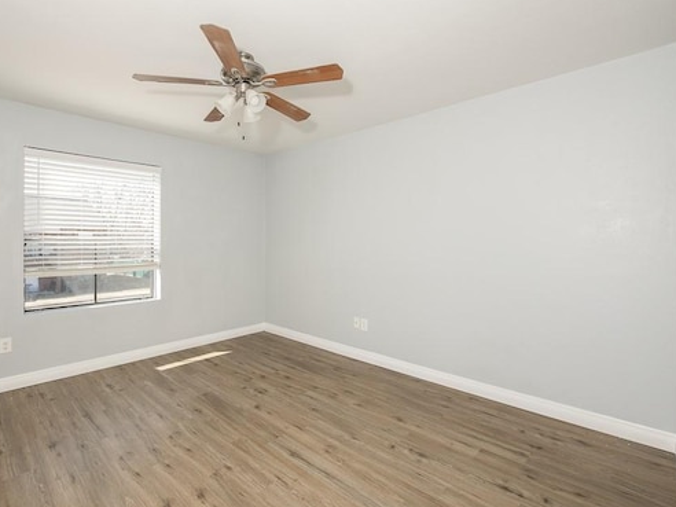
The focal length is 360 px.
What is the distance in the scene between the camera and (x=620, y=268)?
2656 mm

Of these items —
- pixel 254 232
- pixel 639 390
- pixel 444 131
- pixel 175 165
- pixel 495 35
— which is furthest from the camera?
pixel 254 232

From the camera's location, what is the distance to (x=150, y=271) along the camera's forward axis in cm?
401

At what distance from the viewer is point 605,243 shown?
2.70 meters

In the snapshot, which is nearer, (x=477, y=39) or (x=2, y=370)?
(x=477, y=39)

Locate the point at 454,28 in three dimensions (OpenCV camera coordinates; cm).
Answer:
(66, -131, 210)

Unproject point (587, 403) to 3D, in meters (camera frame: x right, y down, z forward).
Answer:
(1.75, 1.06, 2.81)

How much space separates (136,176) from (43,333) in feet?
5.98

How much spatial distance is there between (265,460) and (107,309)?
2.48 meters

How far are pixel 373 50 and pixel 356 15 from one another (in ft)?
1.25

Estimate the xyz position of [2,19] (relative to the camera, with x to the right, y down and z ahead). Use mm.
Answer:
(-1892, -1318, 1743)

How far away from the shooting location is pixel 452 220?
337 cm

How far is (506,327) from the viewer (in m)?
3.12

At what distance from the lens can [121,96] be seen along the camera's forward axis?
2.81 m

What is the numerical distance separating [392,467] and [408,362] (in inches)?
61.4

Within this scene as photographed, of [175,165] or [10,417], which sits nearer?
[10,417]

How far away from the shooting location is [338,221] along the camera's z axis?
4.24 meters

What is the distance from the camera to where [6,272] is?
284 centimetres

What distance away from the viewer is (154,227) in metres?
3.95

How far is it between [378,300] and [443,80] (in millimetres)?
2183

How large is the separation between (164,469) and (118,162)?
9.86 ft

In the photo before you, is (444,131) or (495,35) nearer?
(495,35)

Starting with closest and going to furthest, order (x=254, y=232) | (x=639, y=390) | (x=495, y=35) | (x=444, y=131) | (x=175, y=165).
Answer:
(x=495, y=35) → (x=639, y=390) → (x=444, y=131) → (x=175, y=165) → (x=254, y=232)
